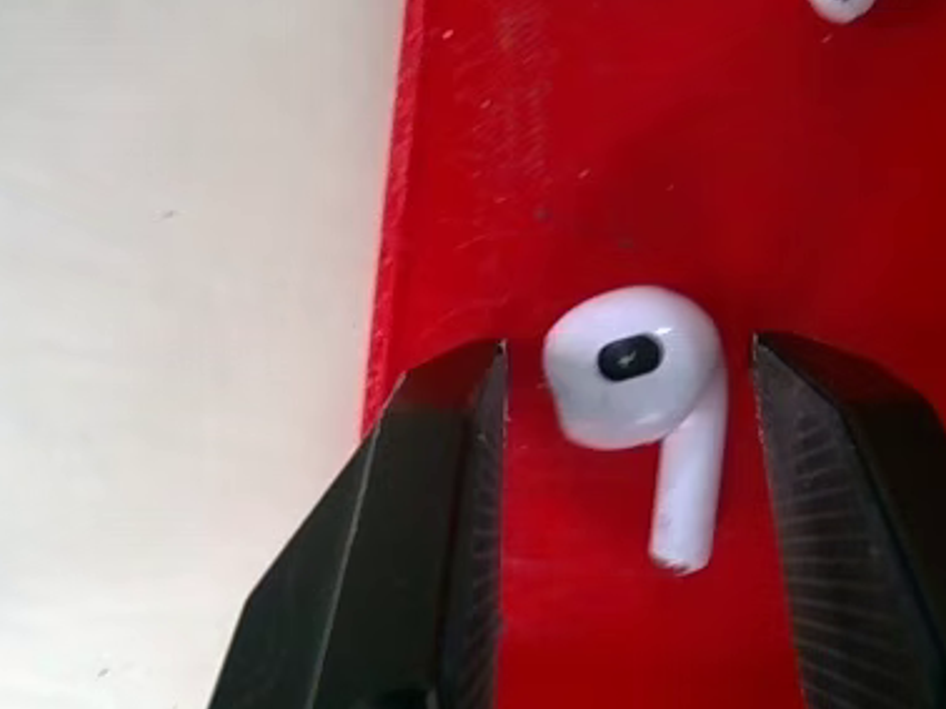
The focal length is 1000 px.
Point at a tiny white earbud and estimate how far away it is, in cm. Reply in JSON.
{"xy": [634, 369], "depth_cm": 10.1}
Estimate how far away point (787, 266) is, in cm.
10.8
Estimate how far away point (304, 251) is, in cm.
11.0
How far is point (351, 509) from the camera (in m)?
0.070
